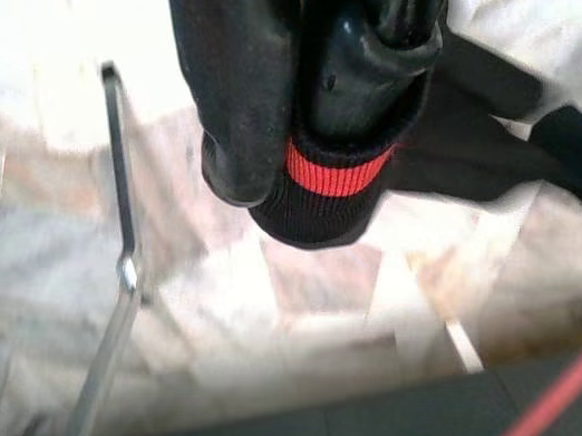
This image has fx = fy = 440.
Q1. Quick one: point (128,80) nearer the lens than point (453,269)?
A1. Yes.

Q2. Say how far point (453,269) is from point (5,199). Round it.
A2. 40 inches.

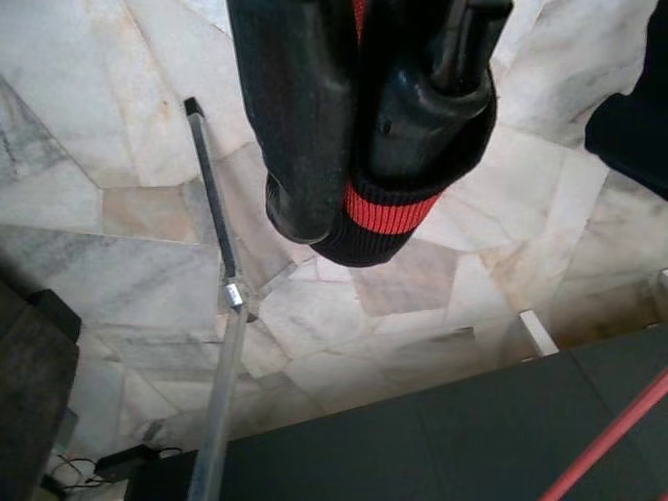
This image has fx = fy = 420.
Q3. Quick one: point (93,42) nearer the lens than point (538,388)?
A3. Yes.

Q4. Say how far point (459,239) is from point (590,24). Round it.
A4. 19 inches.

